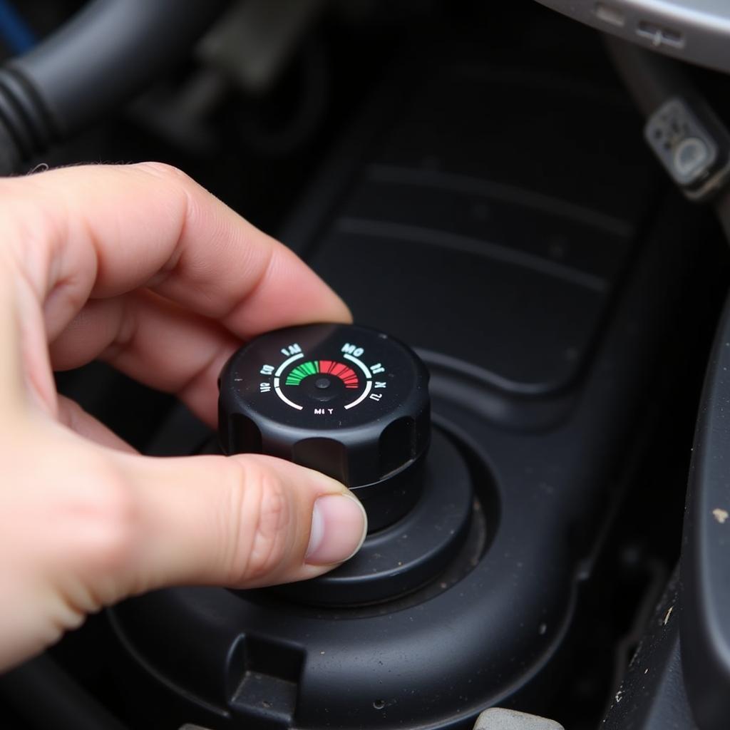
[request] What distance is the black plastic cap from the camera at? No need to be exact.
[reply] 29 centimetres.
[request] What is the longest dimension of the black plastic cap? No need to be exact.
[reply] 4 centimetres.
